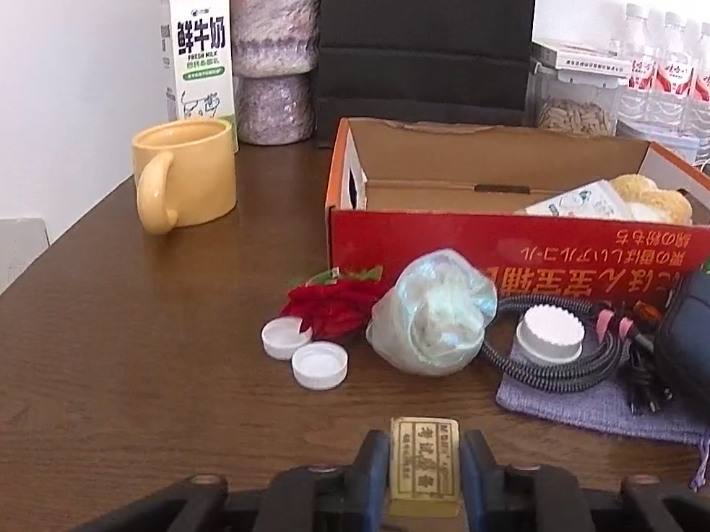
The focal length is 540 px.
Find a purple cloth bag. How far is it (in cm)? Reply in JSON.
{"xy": [617, 413], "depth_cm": 27.2}
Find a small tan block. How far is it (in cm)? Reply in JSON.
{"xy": [423, 463], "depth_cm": 14.3}
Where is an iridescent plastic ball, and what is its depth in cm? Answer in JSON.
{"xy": [434, 320], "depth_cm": 26.4}
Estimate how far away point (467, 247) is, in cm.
32.4
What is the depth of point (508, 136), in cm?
51.2
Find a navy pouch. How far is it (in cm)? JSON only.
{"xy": [707, 345], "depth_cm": 25.5}
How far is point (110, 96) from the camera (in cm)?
69.9
